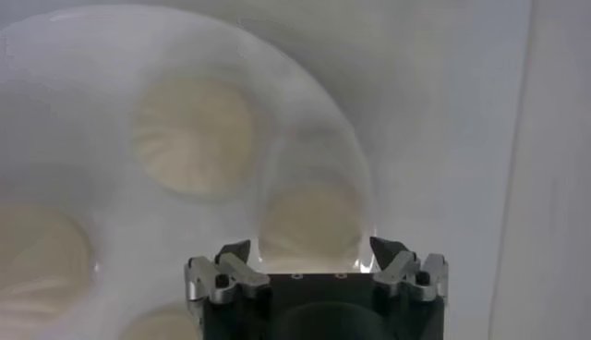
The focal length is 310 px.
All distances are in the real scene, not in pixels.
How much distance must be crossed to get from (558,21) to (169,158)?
42.6 cm

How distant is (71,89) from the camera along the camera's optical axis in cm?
19.0

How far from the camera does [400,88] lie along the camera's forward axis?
11.29 inches

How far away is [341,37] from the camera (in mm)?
263

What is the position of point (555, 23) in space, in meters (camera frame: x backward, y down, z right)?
(-0.336, -0.165, 0.283)

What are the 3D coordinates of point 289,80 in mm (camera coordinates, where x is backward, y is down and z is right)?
(-232, -70, -7)

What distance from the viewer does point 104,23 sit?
0.601ft

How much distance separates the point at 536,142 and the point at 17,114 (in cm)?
46.1

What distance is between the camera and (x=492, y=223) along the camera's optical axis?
13.34 inches

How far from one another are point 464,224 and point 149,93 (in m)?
0.322

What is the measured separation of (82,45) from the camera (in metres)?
0.183

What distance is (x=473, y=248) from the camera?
1.090 ft

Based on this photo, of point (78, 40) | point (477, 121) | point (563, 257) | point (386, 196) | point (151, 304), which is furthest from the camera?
point (563, 257)

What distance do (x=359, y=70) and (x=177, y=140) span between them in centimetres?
16.5

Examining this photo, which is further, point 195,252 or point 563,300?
point 563,300

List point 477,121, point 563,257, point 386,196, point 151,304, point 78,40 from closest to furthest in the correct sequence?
1. point 78,40
2. point 151,304
3. point 386,196
4. point 477,121
5. point 563,257

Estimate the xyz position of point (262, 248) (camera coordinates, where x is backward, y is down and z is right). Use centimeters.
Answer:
(-26.1, 6.3, -3.1)

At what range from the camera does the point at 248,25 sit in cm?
23.7

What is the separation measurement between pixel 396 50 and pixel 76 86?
25.5 centimetres

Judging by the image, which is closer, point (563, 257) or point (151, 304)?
point (151, 304)

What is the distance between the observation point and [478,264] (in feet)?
1.105

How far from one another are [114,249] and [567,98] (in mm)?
476

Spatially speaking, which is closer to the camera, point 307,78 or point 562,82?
point 307,78
